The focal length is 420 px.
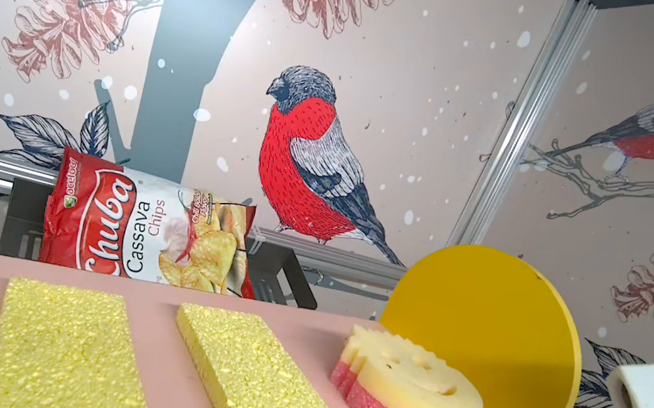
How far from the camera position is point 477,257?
48.0cm

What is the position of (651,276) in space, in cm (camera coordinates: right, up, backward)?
(43.4, -9.9, -69.8)

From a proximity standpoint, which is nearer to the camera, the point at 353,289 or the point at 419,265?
the point at 419,265

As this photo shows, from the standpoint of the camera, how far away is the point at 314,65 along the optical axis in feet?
2.196

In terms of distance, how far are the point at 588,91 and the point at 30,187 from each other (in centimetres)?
87.4

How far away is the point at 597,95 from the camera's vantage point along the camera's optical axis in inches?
32.33

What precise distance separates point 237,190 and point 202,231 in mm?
150

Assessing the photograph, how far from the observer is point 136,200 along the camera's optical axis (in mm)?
467

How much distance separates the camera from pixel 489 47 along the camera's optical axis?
2.731ft

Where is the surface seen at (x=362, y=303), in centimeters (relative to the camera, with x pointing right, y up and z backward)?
(6.2, -18.8, -86.9)

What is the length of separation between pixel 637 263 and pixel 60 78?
827 millimetres

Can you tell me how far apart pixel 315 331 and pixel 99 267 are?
0.240 m

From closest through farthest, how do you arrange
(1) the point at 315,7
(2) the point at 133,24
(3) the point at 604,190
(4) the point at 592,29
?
1. (2) the point at 133,24
2. (1) the point at 315,7
3. (3) the point at 604,190
4. (4) the point at 592,29

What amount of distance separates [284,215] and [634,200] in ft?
1.685

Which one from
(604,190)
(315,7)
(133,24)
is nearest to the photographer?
(133,24)

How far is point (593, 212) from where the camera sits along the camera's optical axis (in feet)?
2.547

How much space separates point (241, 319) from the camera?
1.101 ft

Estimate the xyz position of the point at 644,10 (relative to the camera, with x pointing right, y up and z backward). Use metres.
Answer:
(0.472, 0.273, -0.805)

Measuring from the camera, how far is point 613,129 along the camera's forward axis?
788mm

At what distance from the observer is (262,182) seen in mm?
677

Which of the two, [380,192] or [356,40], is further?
[380,192]

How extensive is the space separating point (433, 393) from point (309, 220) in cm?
45.1

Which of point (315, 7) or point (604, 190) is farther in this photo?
point (604, 190)
